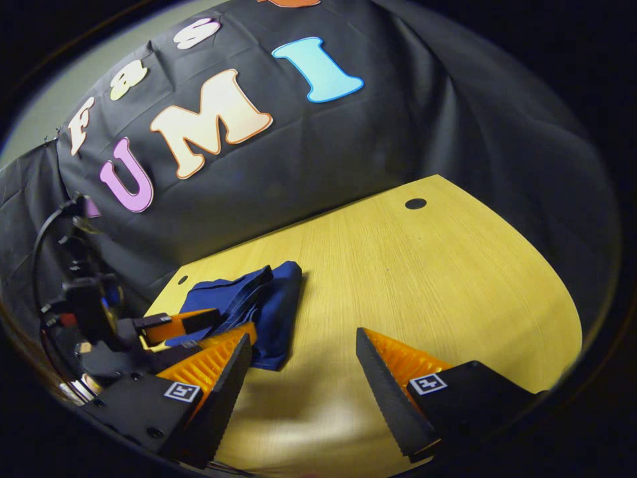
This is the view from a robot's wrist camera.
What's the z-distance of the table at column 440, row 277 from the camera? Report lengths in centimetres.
29.0 centimeters.
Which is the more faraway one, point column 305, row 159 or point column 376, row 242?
Point column 305, row 159.
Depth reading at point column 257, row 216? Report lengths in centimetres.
65.2 centimeters.
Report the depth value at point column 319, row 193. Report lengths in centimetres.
60.4 centimeters.
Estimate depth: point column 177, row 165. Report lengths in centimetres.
54.9 centimeters.
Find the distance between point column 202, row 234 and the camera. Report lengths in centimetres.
69.5 centimeters.
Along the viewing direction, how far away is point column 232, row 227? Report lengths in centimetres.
67.8 centimeters.
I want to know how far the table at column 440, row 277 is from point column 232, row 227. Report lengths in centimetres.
62.4 centimeters.
